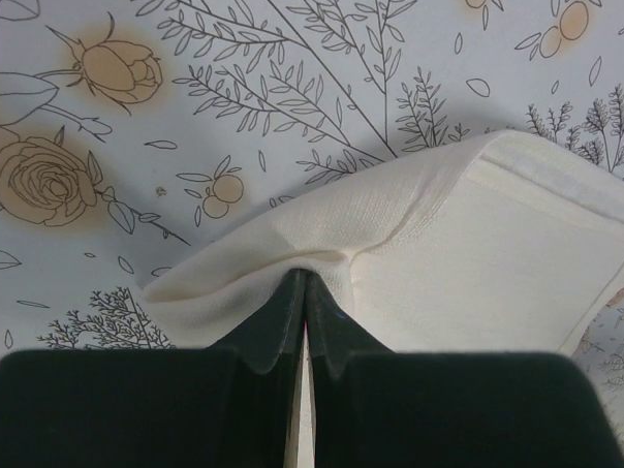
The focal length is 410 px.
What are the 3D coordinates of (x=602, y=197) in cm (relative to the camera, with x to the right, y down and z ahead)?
(13.1, -1.6, 18.2)

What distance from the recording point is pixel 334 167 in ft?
0.453

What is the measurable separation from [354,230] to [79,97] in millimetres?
95

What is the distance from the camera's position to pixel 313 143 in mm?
131

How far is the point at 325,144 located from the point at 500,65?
6.6 cm

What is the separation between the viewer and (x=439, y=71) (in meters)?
0.132

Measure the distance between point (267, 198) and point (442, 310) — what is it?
10.6cm

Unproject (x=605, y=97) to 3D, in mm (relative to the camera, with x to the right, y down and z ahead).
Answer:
(116, -54, 159)

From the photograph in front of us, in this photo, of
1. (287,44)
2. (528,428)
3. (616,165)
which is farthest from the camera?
(616,165)

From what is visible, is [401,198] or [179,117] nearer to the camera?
[179,117]

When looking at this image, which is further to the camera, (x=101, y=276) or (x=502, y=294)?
(x=502, y=294)

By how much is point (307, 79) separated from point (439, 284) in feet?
0.357

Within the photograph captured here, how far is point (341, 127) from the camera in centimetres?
13.1

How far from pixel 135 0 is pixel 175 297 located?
0.298 feet

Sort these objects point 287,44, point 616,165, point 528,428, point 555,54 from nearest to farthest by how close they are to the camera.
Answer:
point 528,428 < point 287,44 < point 555,54 < point 616,165

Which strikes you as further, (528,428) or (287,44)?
(287,44)

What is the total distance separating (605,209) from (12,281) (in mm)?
240

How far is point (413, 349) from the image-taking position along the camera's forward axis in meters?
0.200

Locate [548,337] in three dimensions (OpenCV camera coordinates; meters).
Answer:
(0.136, 0.059, 0.232)

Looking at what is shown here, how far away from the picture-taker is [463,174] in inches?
5.89

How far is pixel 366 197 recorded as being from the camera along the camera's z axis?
14.3 cm

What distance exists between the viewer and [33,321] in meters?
0.133

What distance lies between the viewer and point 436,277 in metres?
0.178
